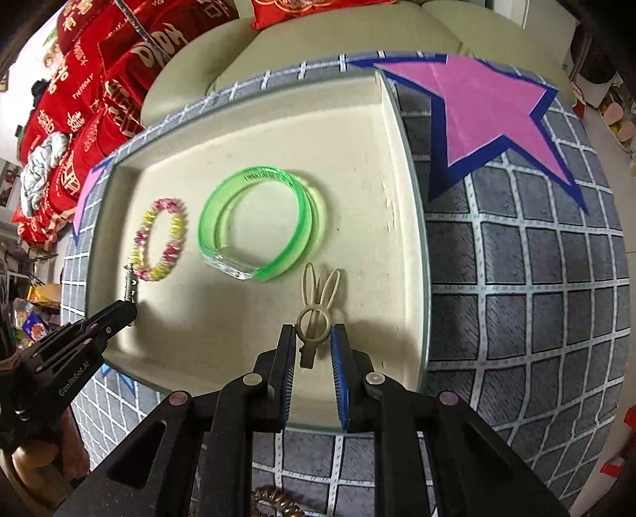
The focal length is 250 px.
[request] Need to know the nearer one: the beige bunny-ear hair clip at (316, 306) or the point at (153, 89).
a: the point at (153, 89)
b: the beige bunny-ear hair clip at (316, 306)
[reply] b
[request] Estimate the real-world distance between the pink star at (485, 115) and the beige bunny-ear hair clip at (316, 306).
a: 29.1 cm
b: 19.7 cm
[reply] b
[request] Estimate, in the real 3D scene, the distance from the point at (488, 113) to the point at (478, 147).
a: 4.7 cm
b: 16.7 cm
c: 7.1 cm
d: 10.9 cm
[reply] a
